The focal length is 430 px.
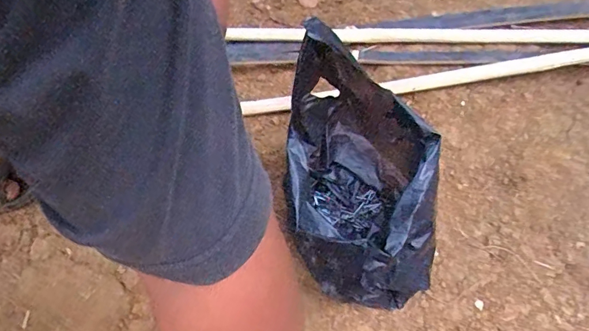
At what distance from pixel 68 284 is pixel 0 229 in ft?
0.407

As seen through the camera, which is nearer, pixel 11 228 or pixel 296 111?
pixel 296 111

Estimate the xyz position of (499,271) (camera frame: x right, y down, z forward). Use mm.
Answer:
(216, 112, 462)

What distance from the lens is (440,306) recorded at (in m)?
0.447

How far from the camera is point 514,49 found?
0.630 meters

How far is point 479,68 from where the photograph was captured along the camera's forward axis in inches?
23.31

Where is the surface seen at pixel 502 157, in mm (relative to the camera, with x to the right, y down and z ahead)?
(256, -10, 540)

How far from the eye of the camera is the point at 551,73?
594 mm

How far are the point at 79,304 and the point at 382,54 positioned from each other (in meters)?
0.512

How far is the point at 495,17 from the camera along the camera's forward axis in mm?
670

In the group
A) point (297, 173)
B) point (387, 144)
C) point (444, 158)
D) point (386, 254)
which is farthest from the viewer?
point (444, 158)

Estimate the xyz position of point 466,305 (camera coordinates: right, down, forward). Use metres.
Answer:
(0.175, 0.143, 0.448)

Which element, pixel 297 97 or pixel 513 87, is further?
pixel 513 87

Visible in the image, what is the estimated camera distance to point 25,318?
447 millimetres

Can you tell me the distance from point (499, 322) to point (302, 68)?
0.318m

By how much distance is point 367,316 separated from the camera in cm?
44.1

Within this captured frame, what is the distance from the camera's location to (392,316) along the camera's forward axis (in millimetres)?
440

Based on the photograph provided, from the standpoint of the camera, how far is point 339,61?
40.4 centimetres

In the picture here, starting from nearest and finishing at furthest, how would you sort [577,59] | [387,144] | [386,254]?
[386,254], [387,144], [577,59]

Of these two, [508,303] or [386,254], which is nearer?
[386,254]

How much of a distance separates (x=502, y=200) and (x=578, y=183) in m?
0.097

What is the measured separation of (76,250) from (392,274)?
1.141ft

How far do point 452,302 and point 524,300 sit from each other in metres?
0.071
